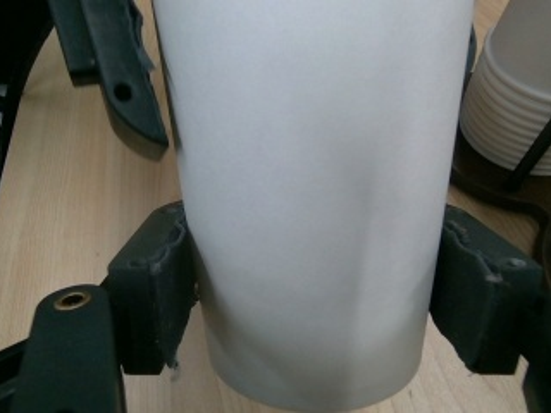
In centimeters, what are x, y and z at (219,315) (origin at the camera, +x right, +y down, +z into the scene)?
(-1.2, 2.4, 8.3)

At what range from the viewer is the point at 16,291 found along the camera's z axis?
21.6cm

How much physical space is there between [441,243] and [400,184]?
0.027m

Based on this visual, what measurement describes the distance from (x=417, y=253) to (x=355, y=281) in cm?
1.4

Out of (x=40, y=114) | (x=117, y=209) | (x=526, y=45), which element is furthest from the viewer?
(x=40, y=114)

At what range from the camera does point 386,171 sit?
6.3 cm

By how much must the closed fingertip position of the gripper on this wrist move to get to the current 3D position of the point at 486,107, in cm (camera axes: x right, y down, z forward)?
(10.0, -5.7, 7.9)

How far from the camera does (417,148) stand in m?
0.063

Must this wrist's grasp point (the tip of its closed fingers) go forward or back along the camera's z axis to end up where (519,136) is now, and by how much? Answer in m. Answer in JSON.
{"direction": "forward", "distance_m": 0.070}

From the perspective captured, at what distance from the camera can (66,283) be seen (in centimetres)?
21.4

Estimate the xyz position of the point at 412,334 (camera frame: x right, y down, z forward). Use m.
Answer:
(0.030, 0.028, 0.083)

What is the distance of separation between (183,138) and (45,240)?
0.209 meters

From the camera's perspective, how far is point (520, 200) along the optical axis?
19.2 centimetres

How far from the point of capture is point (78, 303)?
65mm

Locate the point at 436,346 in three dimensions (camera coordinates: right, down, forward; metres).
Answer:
(0.074, 0.064, 0.170)

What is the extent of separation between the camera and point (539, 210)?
7.47 inches

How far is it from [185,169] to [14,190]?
0.248m

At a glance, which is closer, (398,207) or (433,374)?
(398,207)

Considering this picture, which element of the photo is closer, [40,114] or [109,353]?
[109,353]

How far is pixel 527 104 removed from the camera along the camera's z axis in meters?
0.169

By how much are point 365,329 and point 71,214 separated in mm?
226

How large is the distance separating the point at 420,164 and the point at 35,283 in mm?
231

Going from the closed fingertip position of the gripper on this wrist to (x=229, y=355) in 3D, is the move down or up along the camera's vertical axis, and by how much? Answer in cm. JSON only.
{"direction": "down", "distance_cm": 2.8}

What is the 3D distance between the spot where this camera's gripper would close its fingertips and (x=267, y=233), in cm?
4.6

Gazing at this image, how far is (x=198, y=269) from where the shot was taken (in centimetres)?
8.4

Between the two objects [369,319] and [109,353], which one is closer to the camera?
[109,353]

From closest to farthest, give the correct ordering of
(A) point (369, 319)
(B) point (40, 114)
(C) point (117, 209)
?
(A) point (369, 319), (C) point (117, 209), (B) point (40, 114)
